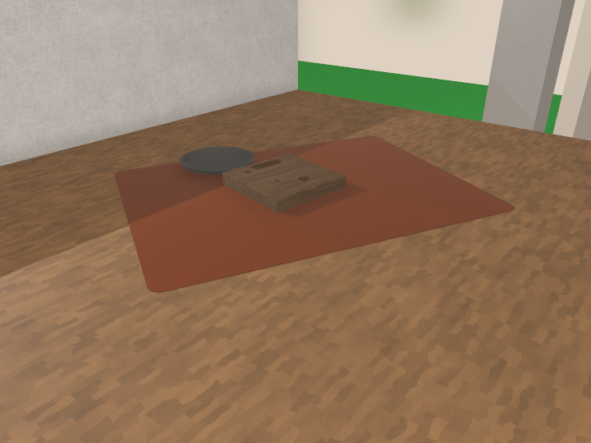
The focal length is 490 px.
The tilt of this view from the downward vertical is 63°.
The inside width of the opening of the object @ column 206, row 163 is 5.5in.
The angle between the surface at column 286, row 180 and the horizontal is 0°.
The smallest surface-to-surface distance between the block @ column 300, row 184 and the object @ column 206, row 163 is 0.6in.
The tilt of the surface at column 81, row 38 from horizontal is 90°.
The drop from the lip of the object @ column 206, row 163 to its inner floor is 0.5in.
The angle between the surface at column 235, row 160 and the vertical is 89°.
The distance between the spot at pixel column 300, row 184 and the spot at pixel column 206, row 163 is 9.5in.
